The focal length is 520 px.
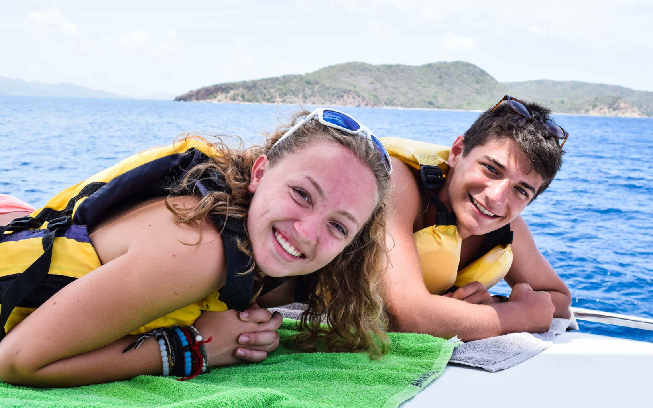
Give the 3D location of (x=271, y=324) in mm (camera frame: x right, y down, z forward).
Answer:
(-228, 503, 2166)

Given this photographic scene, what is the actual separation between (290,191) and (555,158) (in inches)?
64.0

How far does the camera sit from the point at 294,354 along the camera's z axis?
87.2 inches

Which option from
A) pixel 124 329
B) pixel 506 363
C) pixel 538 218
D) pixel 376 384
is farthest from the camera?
pixel 538 218

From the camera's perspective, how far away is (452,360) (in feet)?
7.38

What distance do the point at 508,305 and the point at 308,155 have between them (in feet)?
5.24

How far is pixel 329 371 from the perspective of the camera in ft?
6.61

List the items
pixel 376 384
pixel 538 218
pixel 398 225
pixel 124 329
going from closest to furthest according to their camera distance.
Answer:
pixel 124 329
pixel 376 384
pixel 398 225
pixel 538 218

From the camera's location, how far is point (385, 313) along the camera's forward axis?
2594mm

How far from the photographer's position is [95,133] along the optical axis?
29047 millimetres

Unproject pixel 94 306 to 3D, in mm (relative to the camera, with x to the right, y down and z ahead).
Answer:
(-688, 304, 1543)

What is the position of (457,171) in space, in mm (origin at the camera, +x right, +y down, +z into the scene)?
(733, -184, 2914)

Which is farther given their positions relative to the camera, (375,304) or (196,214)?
(375,304)

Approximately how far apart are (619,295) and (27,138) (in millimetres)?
23839

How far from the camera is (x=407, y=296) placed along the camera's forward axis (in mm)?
2533

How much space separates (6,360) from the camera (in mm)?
1560

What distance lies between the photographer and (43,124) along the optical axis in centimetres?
3338

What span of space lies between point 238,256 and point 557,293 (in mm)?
2323

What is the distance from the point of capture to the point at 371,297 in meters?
2.30

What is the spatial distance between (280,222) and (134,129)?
34.2m

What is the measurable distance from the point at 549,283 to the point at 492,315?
0.80 metres

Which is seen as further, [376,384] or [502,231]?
[502,231]

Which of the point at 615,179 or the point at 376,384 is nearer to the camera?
the point at 376,384
